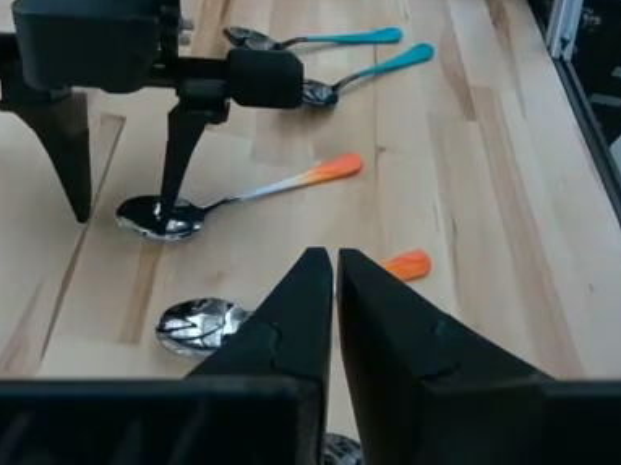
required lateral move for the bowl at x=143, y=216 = Left.
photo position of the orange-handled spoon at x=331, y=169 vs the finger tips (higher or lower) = Higher.
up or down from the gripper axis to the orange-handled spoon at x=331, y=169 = Down.
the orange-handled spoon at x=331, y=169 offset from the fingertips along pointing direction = 24.4 cm.
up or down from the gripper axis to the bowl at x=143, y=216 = Down.
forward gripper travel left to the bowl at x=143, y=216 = 17.0 cm.
